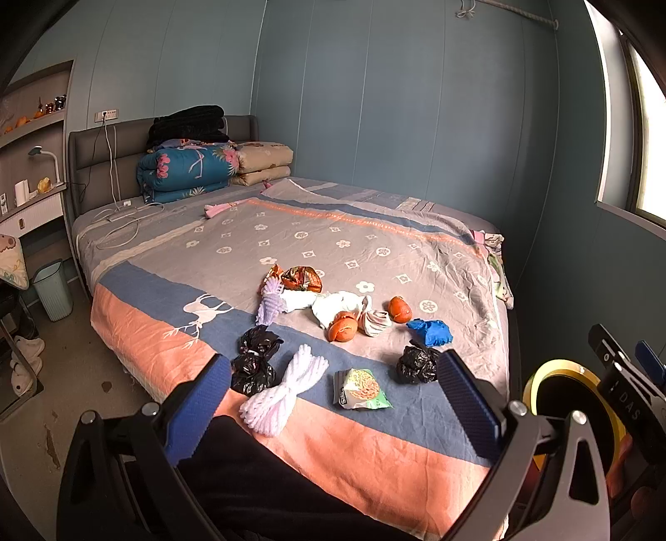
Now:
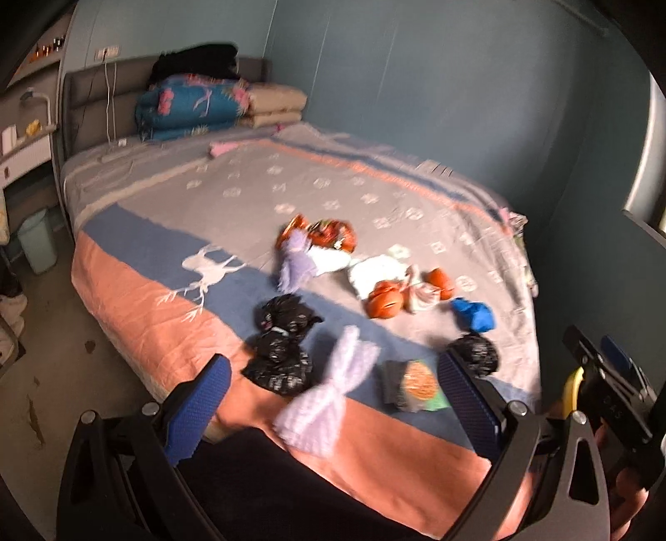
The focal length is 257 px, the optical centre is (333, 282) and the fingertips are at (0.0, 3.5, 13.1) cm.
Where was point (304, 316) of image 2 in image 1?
[269, 340]
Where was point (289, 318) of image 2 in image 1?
[258, 342]
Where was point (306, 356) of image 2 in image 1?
[271, 369]
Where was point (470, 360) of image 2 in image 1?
[412, 367]
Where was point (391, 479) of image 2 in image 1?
[334, 463]
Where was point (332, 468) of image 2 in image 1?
[285, 450]
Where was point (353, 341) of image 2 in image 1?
[305, 355]
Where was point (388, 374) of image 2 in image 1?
[337, 381]
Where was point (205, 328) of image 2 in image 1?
[199, 353]
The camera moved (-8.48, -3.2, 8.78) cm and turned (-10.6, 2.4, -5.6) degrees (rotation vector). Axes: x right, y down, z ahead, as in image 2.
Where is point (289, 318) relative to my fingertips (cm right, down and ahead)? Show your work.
Match in image 1: (258, 342)
Lens distortion: too large to triangulate
Depth by eye: about 29.2 cm
Right of the camera = (x - centre x) * depth / focal length = (289 - 333) * 29.2 / 257 = -5.0 cm
Down from the camera = (y - centre y) * depth / focal length = (318 - 282) * 29.2 / 257 = 4.1 cm
Offset = (right, down, depth) - fingertips = (-5.0, 4.1, 29.2) - (0.0, 3.5, 13.1) = (-5.0, 0.6, 16.1) cm
Would closing now pinch that exact spot? no
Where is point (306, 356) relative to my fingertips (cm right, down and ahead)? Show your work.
Match in image 1: (271, 369)
Lens distortion: too large to triangulate
Depth by eye: about 28.0 cm
Right of the camera: about -3.1 cm
Down from the camera: about 8.3 cm
Offset = (right, down, depth) - fingertips = (-3.1, 8.3, 28.0) - (0.0, 3.5, 13.1) = (-3.1, 4.8, 14.9) cm
Would closing now pinch that exact spot? no
